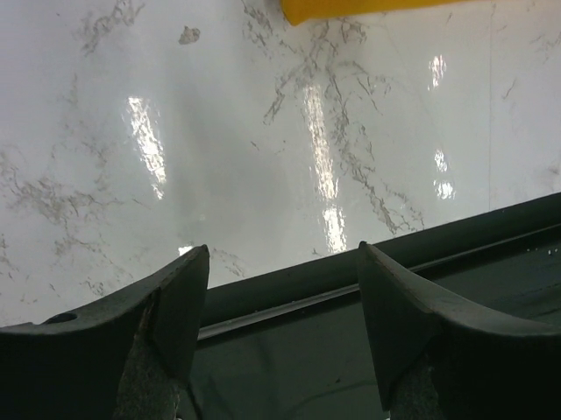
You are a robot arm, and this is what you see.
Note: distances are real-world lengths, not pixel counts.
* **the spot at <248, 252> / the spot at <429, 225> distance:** 12 centimeters.
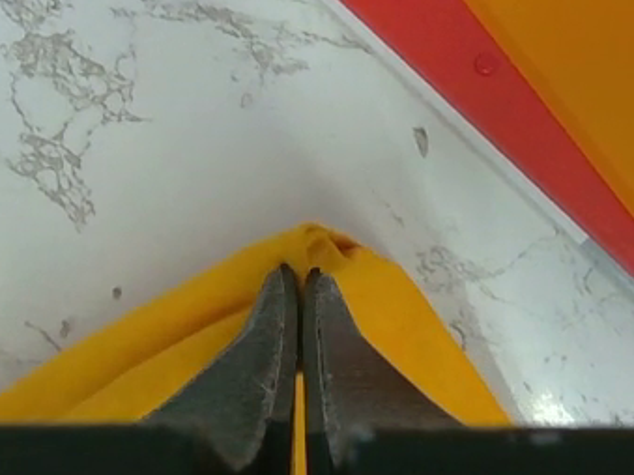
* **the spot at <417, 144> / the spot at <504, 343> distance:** 9 centimeters.
